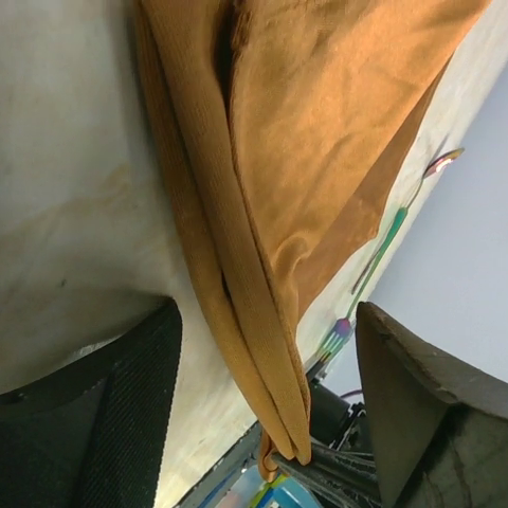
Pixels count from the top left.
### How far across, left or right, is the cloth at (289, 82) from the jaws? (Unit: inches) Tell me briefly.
Roughly 0.2 inches right.

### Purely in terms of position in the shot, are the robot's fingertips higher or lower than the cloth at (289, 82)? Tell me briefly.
In the shot, the robot's fingertips appear lower than the cloth at (289, 82).

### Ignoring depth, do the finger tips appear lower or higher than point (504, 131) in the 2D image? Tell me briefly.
The finger tips are lower in the 2D image.

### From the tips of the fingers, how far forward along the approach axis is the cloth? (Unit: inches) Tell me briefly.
1.4 inches ahead.

